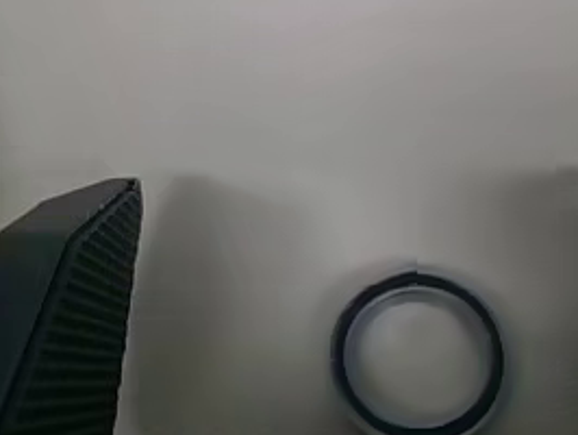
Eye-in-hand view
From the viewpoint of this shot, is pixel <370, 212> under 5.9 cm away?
no
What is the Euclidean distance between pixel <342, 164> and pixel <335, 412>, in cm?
3.1 cm or so.
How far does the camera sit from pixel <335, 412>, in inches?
Approximately 4.0 in.
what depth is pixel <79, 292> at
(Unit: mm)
That's 77 mm.
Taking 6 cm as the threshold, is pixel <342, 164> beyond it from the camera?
yes
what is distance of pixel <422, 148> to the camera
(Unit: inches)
4.4 in or so.
